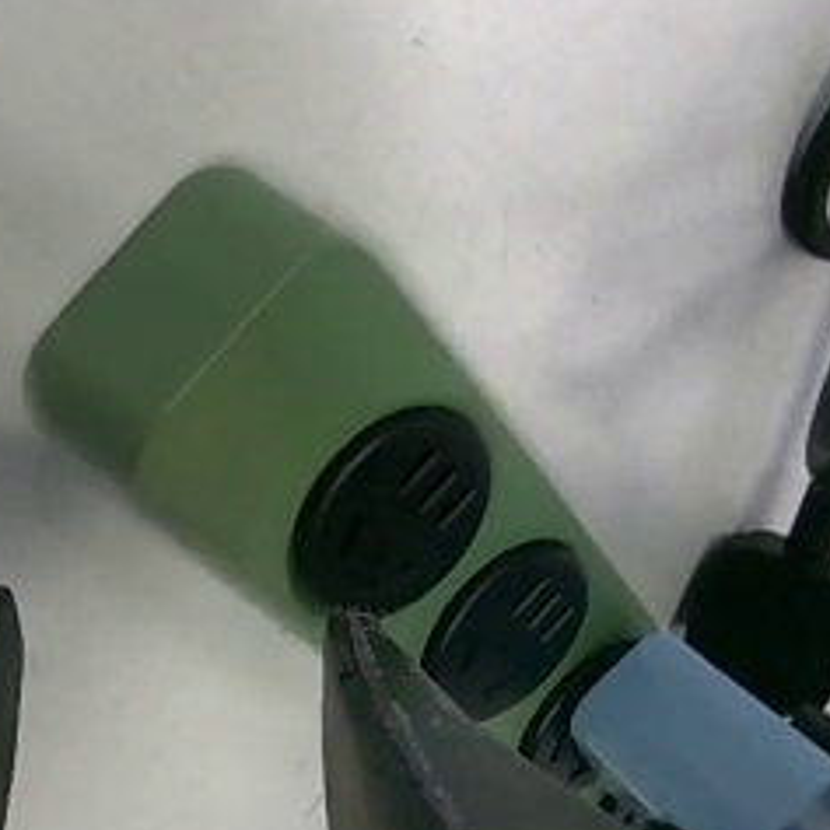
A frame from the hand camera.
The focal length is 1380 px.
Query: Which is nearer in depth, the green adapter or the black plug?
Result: The green adapter
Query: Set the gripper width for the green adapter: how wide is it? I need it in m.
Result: 0.045 meters
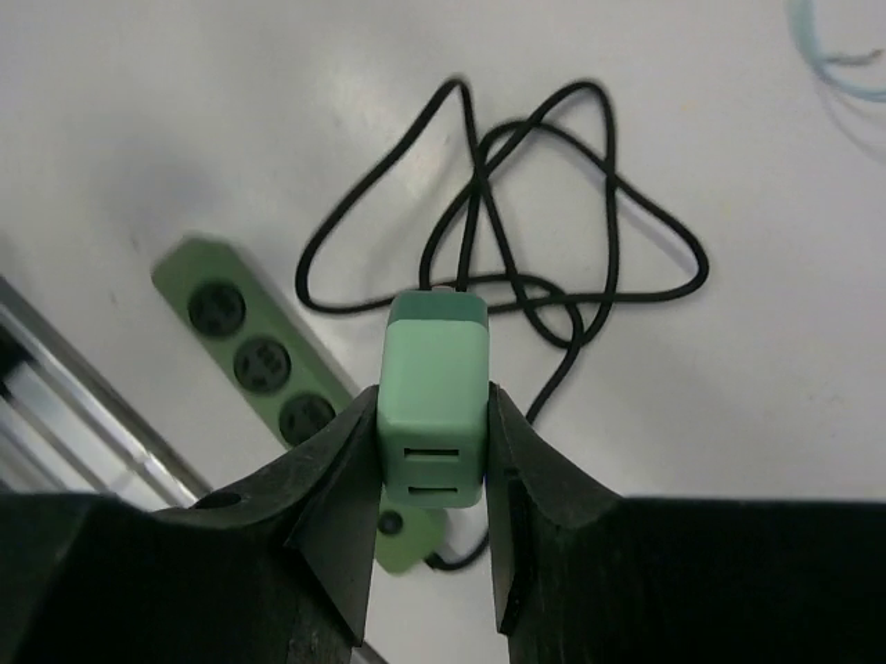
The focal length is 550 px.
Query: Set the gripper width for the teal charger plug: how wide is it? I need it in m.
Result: 0.025 meters
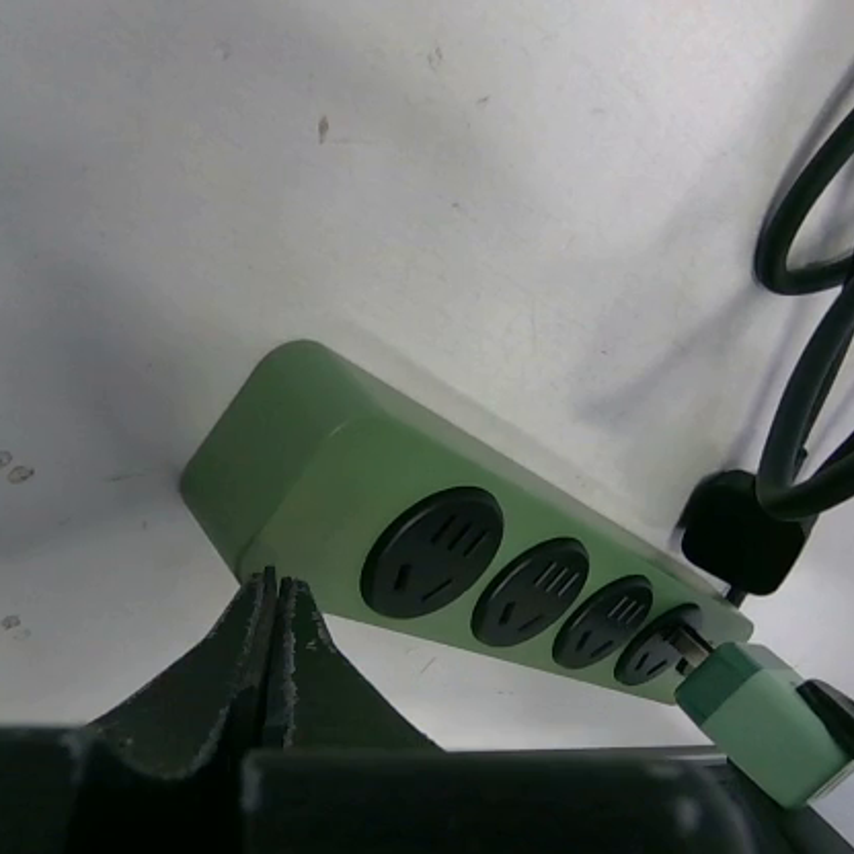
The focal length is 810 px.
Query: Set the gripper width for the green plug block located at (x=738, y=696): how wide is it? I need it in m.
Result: 0.027 meters
